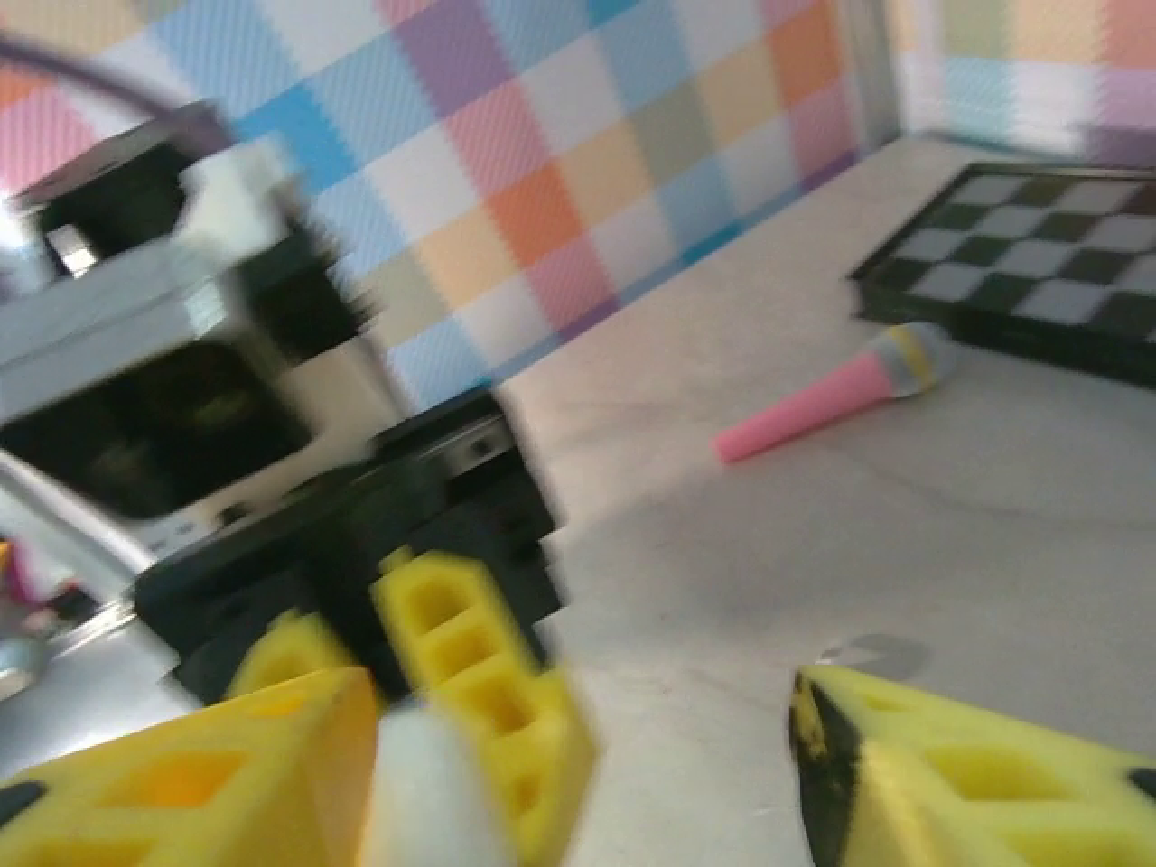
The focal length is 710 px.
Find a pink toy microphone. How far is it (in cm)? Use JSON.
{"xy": [909, 356], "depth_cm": 49.1}
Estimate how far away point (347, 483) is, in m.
0.16
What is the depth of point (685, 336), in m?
0.69
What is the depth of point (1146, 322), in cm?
43.0
